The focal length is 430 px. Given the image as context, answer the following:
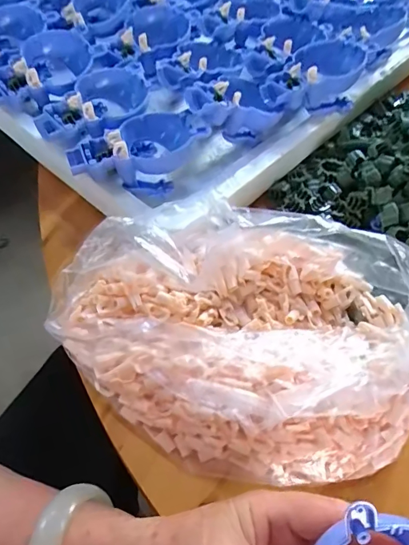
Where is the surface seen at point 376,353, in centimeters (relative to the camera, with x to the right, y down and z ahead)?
(11.3, 5.7, 27.7)

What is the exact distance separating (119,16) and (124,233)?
25.4 centimetres

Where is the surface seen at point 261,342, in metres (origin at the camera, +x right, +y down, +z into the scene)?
(0.038, 0.049, 0.277)

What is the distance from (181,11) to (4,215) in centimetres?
108.8

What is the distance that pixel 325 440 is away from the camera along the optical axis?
0.249m

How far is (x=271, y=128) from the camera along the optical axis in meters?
0.388

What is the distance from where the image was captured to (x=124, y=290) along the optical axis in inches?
11.64

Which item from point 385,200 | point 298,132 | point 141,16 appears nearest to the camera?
point 385,200

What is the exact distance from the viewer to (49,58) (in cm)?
41.0

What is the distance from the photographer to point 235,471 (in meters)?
0.254

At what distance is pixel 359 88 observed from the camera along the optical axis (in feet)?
1.405

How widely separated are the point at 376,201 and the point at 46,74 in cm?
31.8

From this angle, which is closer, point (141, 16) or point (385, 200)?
point (385, 200)

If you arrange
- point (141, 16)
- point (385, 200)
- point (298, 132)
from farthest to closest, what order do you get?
point (141, 16) > point (298, 132) > point (385, 200)

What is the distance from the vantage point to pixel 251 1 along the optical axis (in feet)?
1.576

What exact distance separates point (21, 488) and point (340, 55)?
0.429m

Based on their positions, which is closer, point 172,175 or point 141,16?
point 172,175

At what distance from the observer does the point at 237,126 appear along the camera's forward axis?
367 mm

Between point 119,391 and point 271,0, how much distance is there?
17.05 inches

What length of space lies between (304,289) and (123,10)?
308 mm

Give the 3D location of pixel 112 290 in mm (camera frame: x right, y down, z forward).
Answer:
(-63, 16, 295)

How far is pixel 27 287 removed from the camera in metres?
1.238
